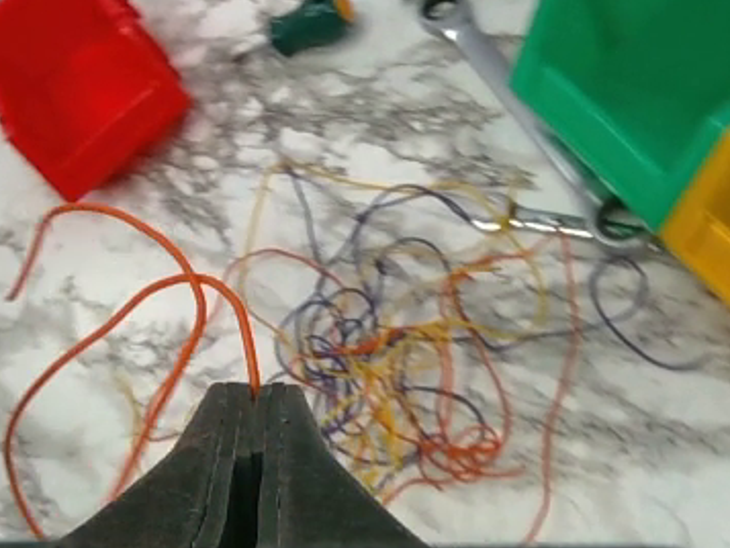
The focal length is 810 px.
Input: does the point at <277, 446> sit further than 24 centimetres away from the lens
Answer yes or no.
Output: no
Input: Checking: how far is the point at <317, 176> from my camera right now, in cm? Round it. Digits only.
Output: 53
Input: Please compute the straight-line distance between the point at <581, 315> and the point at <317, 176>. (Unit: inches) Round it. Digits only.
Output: 8
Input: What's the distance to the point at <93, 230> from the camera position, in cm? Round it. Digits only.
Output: 59
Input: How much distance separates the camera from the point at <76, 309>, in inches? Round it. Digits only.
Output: 22
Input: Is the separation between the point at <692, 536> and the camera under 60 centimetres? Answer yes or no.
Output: yes
